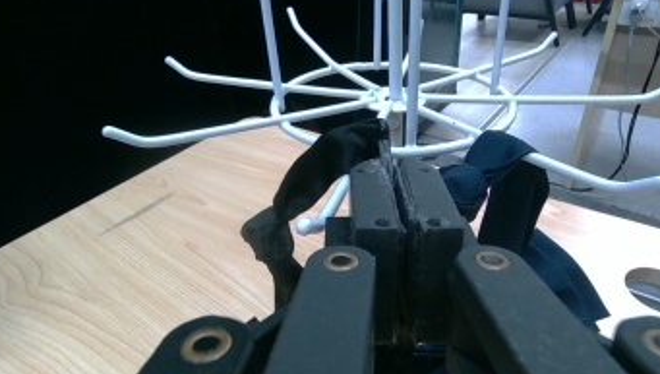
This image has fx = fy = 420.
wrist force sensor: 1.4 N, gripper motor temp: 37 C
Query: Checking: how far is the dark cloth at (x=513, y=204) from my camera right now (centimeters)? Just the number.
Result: 14
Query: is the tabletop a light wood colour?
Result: Yes, it has a light wood-grain finish.
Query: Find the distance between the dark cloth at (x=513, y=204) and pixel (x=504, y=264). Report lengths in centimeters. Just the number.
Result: 8
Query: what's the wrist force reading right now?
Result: 1.4 N
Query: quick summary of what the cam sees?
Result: A dark gripper with black fabric at its jaws faces a white multi-armed rack on a table, with dark blue fabric hanging on the right.
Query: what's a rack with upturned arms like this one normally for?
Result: It's normally used for hanging things up.
